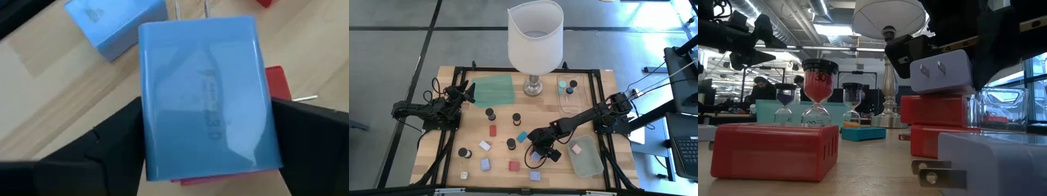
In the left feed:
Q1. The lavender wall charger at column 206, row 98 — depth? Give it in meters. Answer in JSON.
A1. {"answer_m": 0.084}

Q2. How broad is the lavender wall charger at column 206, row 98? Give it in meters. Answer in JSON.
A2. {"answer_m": 0.042}

